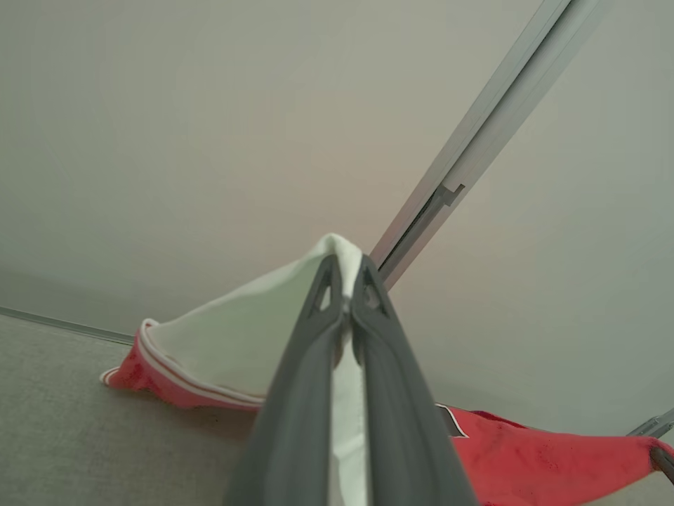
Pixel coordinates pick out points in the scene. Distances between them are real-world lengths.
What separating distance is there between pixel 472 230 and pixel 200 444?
41.3cm

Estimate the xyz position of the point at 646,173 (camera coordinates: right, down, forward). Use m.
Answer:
(0.432, -0.111, 0.444)

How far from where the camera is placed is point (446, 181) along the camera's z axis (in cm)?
43.7

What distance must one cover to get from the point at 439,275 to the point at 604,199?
0.844 ft

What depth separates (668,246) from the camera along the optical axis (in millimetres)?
520

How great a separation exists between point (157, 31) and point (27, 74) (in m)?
0.137

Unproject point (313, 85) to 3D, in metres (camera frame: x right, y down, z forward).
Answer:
(-0.024, -0.175, 0.355)

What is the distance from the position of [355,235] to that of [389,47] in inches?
8.86

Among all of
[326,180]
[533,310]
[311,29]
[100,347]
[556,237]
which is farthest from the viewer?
[533,310]

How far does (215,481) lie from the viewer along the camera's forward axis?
19.3 cm

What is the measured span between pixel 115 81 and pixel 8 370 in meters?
0.280

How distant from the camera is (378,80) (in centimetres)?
35.7

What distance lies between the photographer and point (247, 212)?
1.419 feet

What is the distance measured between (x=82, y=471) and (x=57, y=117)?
348mm

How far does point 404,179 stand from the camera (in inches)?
16.71

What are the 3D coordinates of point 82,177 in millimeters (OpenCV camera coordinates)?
(-285, -85, 391)

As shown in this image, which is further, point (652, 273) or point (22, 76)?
point (652, 273)

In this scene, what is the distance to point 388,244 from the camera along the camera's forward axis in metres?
0.481

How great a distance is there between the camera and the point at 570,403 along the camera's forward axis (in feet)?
2.471

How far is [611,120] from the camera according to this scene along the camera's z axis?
0.401 metres

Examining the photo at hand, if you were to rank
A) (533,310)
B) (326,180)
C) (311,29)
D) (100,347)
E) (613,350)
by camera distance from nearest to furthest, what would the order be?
(100,347) → (311,29) → (326,180) → (533,310) → (613,350)

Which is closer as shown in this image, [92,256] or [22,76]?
[22,76]
